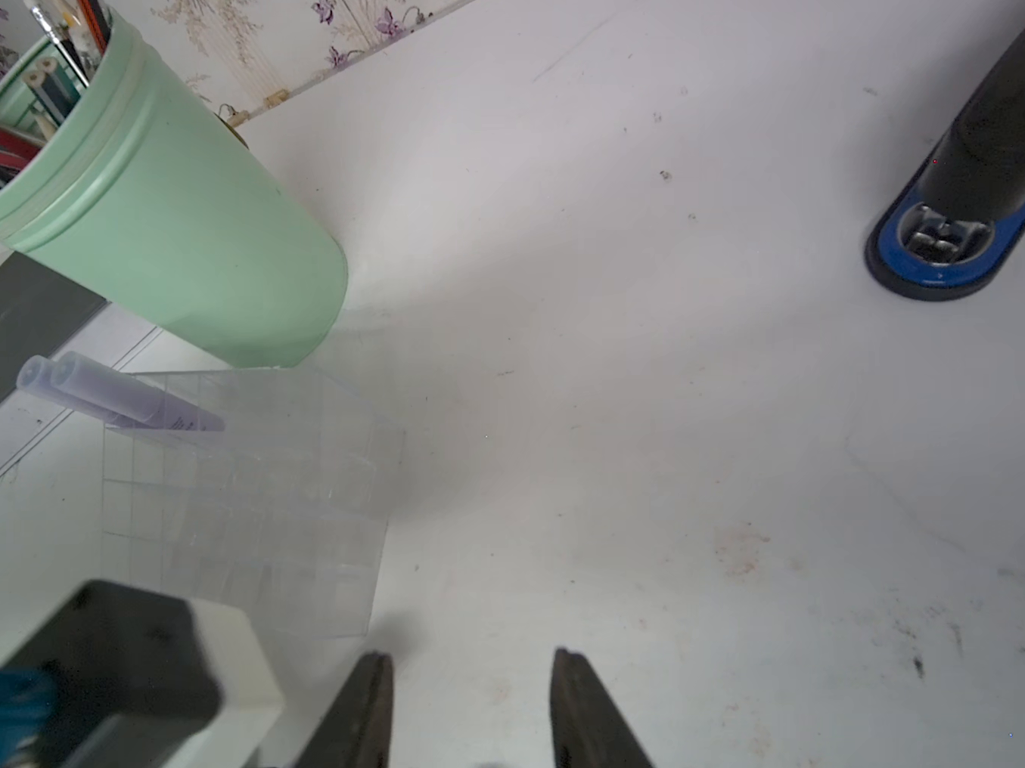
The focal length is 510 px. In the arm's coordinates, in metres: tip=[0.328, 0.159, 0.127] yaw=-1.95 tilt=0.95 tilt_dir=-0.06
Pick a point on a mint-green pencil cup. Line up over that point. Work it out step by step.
Mint-green pencil cup: at (147, 205)
Going straight down, the gripper lands at: (589, 657)
Offset right in the image ≈ -0.151 m
Offset up in the image ≈ 0.160 m
Image right, in the arm's axes = (cos(yaw), sin(yaw)) = (cos(-1.95), sin(-1.95)) = (-0.370, -0.929)
Image up, in the arm's axes = (-sin(yaw), cos(yaw)) = (0.929, -0.370)
Move = offset right × image right + offset up × image up = -0.151 × (-0.370, -0.929) + 0.160 × (0.929, -0.370) = (0.205, 0.081) m
Goal = tip + move = (0.328, 0.159) + (0.205, 0.081) = (0.533, 0.240) m
Distance to move = √(0.205² + 0.081²) = 0.220 m
Lined up already (within 0.02 m)? 0.220 ≥ 0.02, so no
